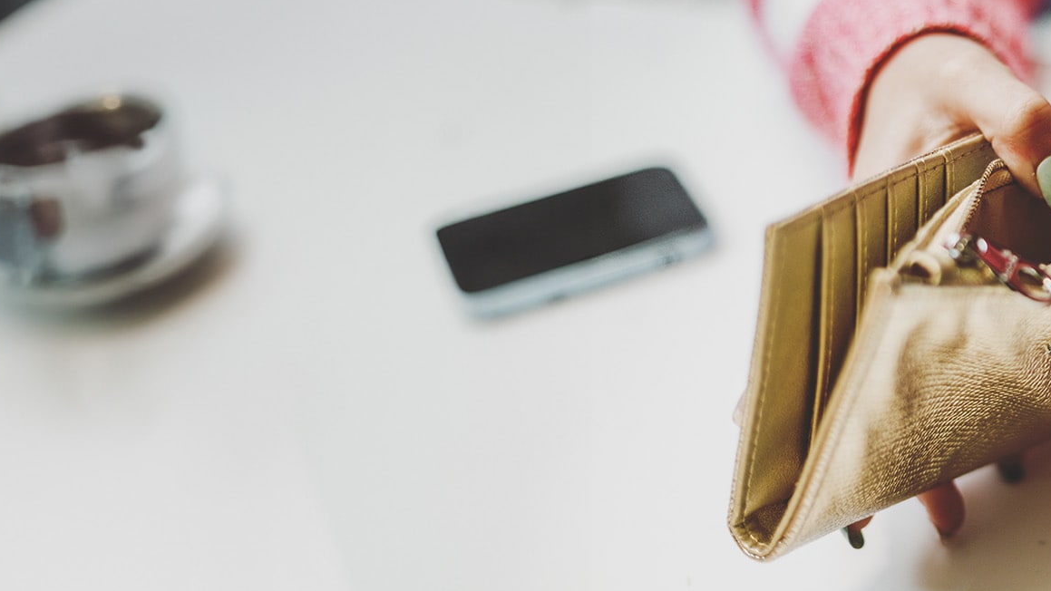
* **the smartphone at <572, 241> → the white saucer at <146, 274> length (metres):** 0.225
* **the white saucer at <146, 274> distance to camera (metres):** 0.676
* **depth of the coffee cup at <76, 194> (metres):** 0.675
